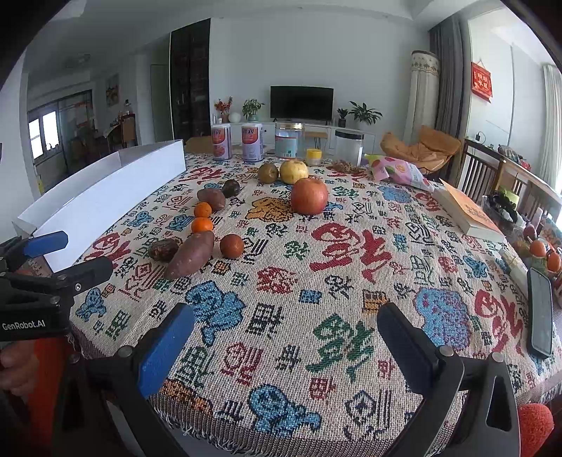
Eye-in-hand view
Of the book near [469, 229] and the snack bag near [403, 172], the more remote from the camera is the snack bag.
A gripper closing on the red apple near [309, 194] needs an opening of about 2.4 inches.
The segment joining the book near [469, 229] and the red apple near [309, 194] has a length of 13.5 inches.
